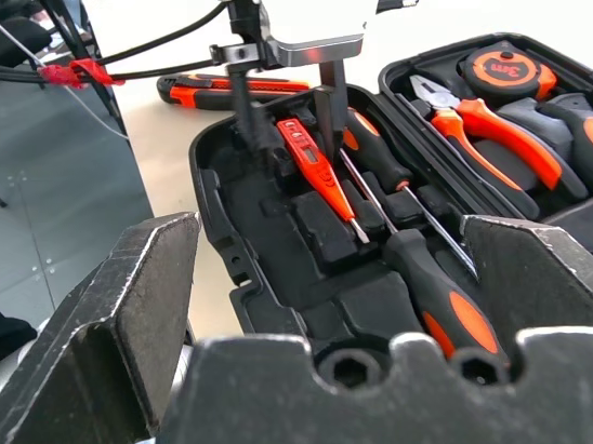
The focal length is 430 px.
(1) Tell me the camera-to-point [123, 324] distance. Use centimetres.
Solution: Point [123, 324] sits about 6.2 centimetres away.
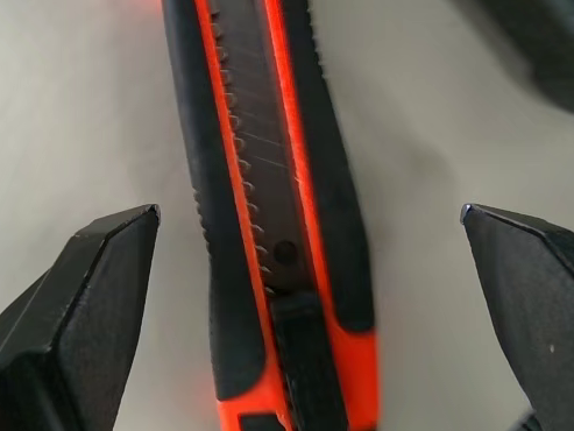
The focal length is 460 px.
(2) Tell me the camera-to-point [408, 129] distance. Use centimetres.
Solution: Point [408, 129] sits about 11.3 centimetres away.
